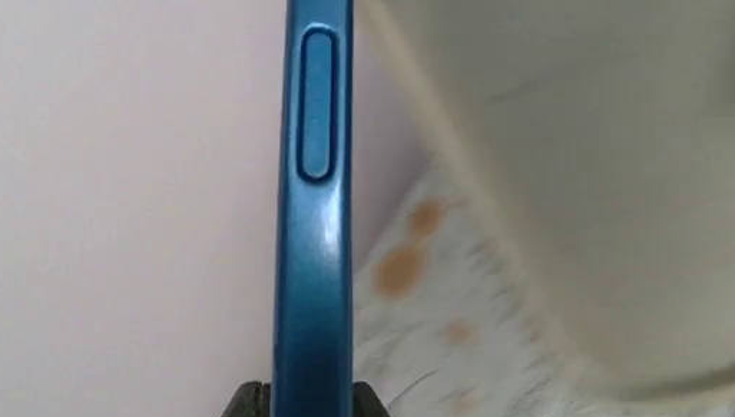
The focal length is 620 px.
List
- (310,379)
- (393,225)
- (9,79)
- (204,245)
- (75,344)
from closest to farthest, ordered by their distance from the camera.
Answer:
(310,379) → (9,79) → (75,344) → (204,245) → (393,225)

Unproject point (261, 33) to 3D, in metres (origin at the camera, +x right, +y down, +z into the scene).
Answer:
(-0.062, -0.101, 0.352)

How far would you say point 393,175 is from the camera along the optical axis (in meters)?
0.438

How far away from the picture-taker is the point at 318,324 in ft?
0.237

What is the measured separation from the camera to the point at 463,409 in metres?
0.331

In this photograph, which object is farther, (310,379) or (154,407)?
(154,407)

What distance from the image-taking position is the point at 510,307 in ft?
1.138

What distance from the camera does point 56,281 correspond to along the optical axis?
0.315 metres

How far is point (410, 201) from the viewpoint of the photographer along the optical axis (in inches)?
17.39

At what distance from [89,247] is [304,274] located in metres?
0.286

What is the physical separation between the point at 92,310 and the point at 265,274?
11.0 cm

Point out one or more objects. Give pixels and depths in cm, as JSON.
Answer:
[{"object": "blue phone", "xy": [320, 181], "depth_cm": 7.6}]

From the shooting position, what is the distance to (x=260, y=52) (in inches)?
13.93

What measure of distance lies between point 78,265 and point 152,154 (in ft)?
0.238

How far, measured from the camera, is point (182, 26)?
32.2 centimetres

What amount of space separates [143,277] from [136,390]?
0.072 meters

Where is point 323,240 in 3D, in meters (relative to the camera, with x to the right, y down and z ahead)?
(-0.005, 0.004, 0.074)

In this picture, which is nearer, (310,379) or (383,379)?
(310,379)
